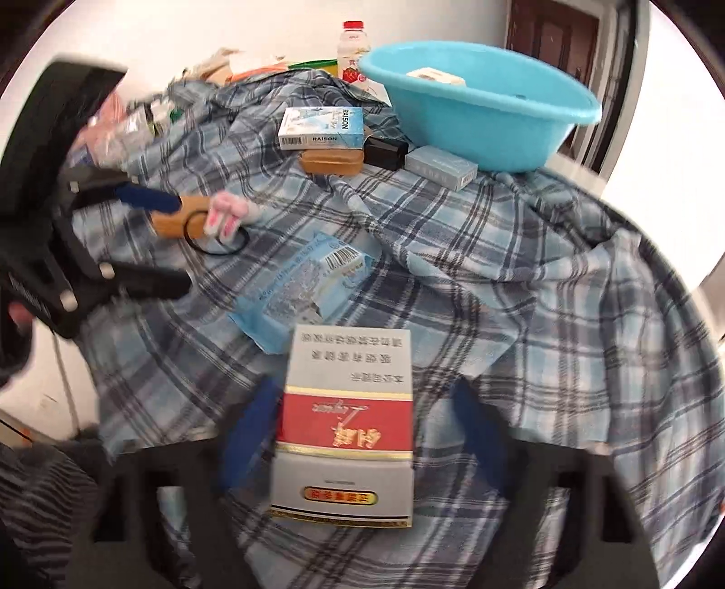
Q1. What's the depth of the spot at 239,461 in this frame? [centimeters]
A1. Roughly 6.8 cm.

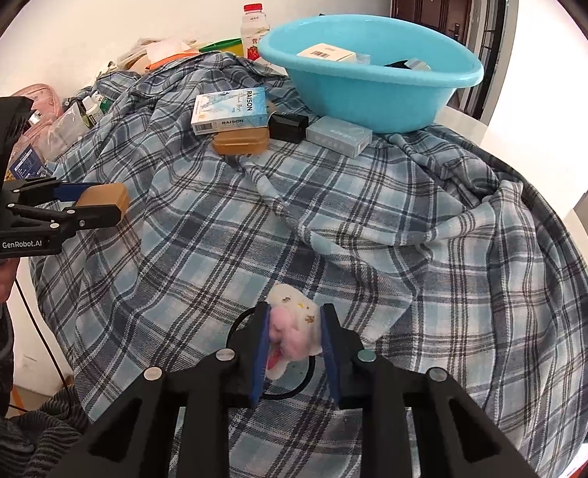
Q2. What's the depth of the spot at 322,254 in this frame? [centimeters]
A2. Roughly 15.6 cm.

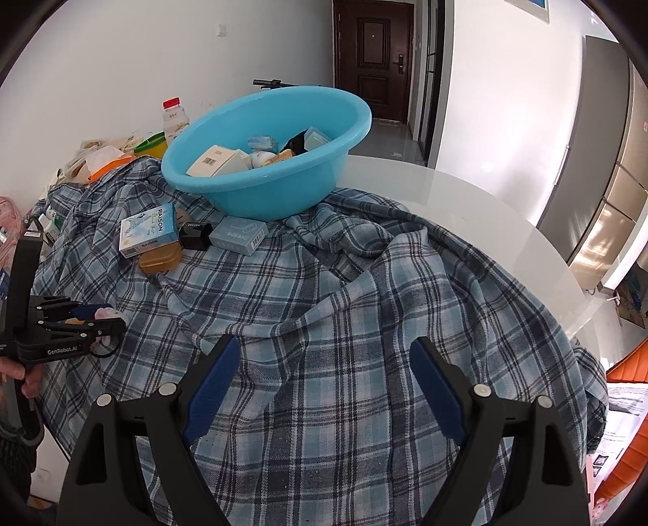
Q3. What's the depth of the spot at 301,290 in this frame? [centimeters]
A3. Roughly 25.7 cm.

